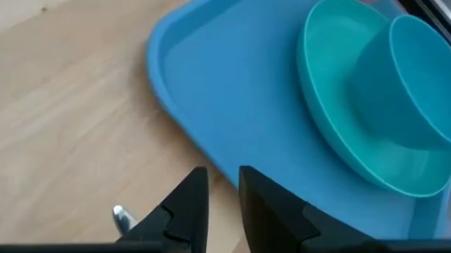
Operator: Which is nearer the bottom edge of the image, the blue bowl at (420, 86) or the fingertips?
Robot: The fingertips are nearer the bottom of the image than the blue bowl at (420, 86).
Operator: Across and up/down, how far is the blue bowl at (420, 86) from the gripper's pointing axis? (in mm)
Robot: The gripper should go 268 millimetres to the right and 26 millimetres down.
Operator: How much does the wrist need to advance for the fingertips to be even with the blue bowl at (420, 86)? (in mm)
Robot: Approximately 264 millimetres.
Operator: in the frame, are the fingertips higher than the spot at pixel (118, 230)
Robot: Yes.
